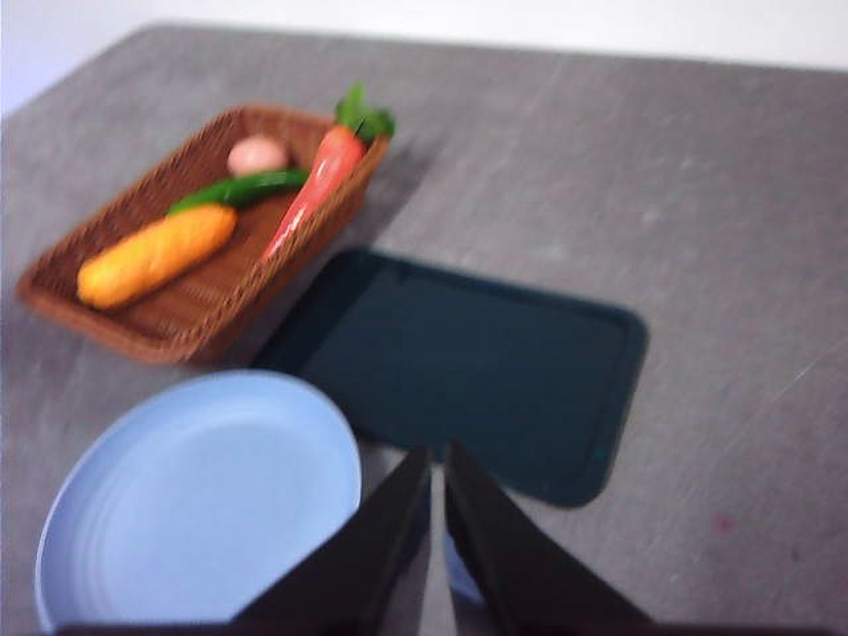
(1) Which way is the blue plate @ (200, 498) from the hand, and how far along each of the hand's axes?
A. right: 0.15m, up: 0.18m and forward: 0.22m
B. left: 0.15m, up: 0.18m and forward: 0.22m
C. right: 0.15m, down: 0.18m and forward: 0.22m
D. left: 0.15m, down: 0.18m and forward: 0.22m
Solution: D. left: 0.15m, down: 0.18m and forward: 0.22m
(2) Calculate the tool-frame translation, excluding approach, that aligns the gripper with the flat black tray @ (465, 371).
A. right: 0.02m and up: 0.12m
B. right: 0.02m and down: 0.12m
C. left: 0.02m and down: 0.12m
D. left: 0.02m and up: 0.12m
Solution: B. right: 0.02m and down: 0.12m
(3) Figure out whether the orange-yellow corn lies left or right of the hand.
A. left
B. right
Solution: A. left
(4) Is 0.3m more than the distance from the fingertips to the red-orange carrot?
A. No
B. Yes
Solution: A. No
